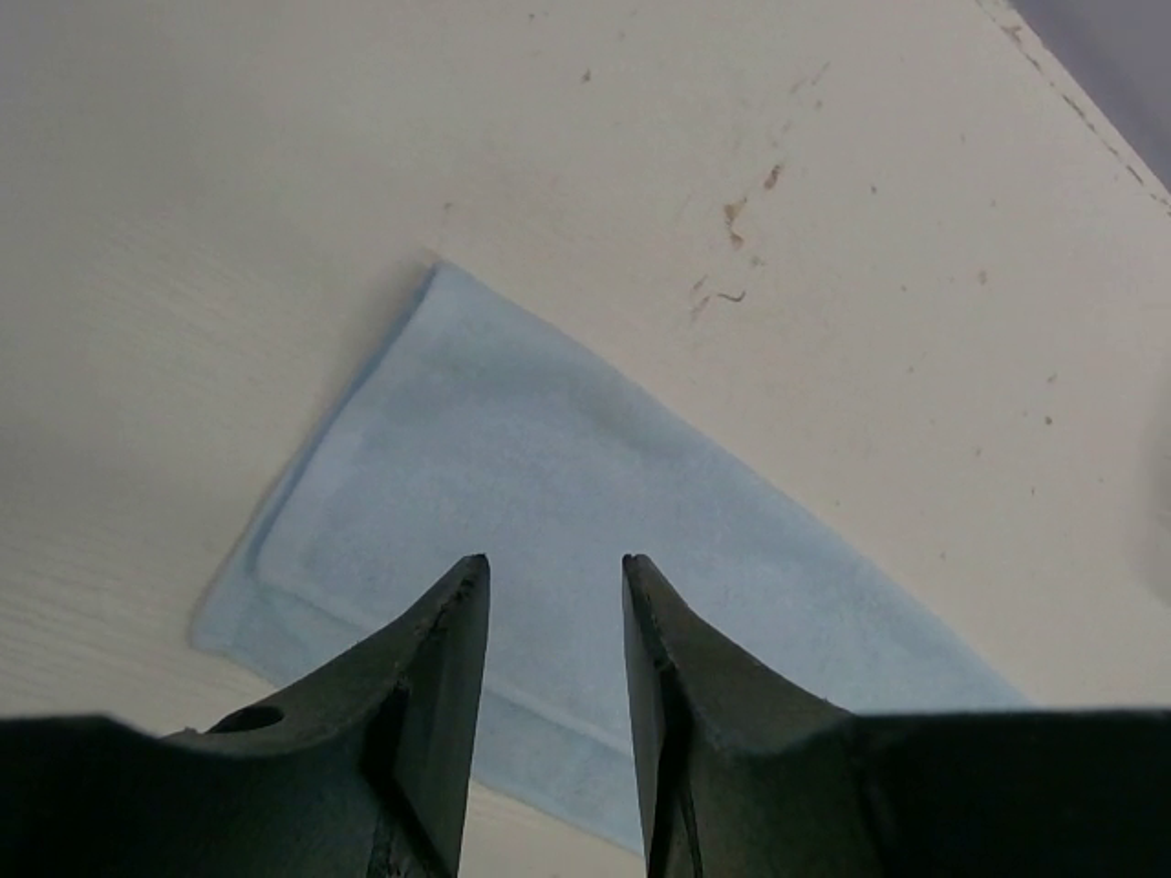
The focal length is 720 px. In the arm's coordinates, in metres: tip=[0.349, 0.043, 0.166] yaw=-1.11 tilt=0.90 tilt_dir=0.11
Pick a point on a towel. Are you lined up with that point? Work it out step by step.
Towel: pixel (549, 458)
Where the gripper would land if lowered straight down: (419, 499)
Gap right in the image ≈ 0.056 m
Gap up in the image ≈ 0.017 m
Image right, in the arm's axes = (cos(yaw), sin(yaw)) = (cos(-1.11), sin(-1.11)) = (0.445, -0.896)
Image up, in the arm's axes = (-sin(yaw), cos(yaw)) = (0.896, 0.445)
Move = gap right × image right + gap up × image up = 0.056 × (0.445, -0.896) + 0.017 × (0.896, 0.445) = (0.040, -0.043) m
New position = tip + move = (0.349, 0.043) + (0.040, -0.043) = (0.389, 0.000) m
Distance to move = √(0.040² + (-0.043)²) = 0.059 m
Lined up (within 0.02 m)? 0.059 ≥ 0.02, so no
